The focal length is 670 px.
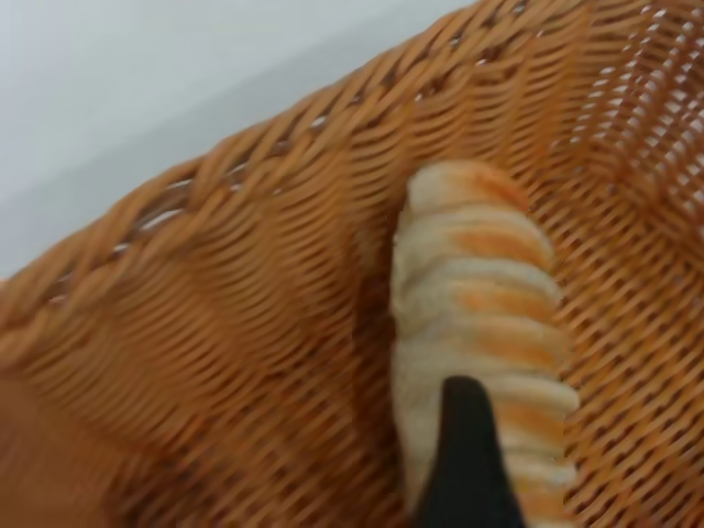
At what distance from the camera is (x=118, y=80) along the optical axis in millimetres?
238

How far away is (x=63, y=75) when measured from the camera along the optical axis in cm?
23.2

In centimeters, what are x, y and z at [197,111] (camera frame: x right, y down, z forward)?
(-5.8, -5.7, 24.2)

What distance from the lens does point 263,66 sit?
260 mm

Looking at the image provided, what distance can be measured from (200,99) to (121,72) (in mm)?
28

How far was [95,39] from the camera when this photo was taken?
242mm

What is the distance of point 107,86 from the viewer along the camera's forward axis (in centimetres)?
23.6

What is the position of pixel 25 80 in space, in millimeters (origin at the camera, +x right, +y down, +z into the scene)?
(-111, -64, 227)

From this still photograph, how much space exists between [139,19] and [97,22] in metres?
0.015

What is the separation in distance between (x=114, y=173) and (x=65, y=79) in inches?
1.58

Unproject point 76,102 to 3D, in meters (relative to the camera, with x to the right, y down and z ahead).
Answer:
(-0.095, -0.057, 0.229)

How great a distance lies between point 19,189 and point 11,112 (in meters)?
0.030

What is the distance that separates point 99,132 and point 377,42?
12.1 centimetres

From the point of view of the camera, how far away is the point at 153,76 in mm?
243

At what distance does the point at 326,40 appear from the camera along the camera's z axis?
27.6cm

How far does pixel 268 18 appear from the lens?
0.272m

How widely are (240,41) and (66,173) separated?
8.7cm

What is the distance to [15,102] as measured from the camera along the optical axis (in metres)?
0.222
